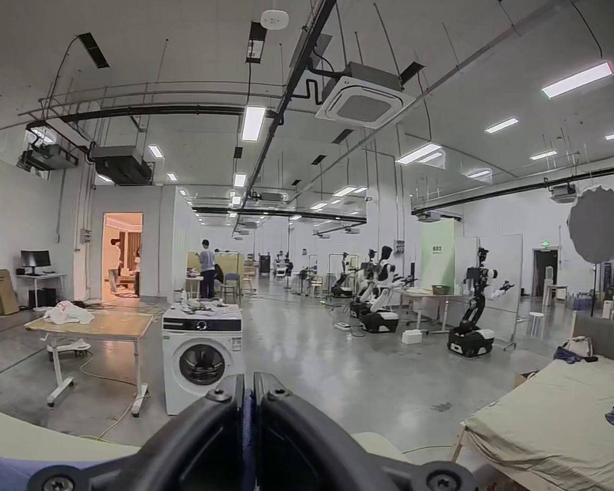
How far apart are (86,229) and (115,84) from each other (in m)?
3.712

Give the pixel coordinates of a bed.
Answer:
[564,437]

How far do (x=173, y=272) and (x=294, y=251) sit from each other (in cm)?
377.4

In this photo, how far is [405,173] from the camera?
24.085ft

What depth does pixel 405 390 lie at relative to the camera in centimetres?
241.6

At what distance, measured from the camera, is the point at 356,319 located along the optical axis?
18.809 feet

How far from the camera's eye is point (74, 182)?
4.653 meters

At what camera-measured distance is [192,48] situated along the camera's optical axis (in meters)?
3.995

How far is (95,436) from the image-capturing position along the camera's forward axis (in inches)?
42.57

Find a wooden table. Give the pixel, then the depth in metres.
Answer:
(96, 324), 1.516 metres

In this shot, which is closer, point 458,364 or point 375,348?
point 458,364

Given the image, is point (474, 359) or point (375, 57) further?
point (375, 57)

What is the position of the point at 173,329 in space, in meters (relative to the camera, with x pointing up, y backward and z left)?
(-0.599, -1.659, 0.928)

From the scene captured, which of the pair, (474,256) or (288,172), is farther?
(288,172)

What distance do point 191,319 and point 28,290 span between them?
211.04 inches

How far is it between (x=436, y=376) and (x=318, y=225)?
6391 mm

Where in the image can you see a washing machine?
[203,359]

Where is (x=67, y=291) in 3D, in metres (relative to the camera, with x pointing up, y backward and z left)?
(-1.014, -4.401, 5.500)

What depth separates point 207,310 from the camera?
1.951m

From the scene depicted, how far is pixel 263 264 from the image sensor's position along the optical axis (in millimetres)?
8230
